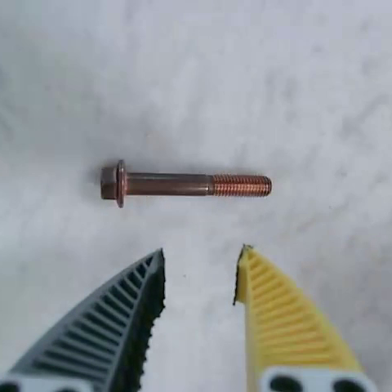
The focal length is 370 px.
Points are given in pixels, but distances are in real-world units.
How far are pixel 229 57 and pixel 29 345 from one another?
16.9cm

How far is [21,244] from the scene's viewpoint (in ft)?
0.564

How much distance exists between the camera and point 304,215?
0.622 ft

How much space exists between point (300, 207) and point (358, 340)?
0.085m

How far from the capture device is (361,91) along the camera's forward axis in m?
0.182

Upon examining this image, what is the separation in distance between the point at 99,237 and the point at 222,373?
100 mm

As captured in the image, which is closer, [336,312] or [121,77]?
[121,77]

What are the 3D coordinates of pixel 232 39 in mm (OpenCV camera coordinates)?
(17, -72, 171)

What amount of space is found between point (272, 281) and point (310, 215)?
0.086 metres

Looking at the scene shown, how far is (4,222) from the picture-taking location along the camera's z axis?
16.9 centimetres

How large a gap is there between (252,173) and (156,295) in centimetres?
8.9

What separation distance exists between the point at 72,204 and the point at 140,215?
1.27 inches

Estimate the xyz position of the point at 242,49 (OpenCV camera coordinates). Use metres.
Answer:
(0.022, -0.068, 0.172)

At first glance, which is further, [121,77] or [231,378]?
[231,378]

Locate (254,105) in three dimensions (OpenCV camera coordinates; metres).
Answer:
(0.028, -0.043, 0.177)

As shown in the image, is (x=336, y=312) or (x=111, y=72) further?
(x=336, y=312)

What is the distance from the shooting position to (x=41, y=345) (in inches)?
3.35

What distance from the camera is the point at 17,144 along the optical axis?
6.48 inches

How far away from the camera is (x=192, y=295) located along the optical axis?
7.44 inches

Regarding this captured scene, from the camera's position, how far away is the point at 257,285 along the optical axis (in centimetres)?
11.1

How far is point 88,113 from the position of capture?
167 millimetres
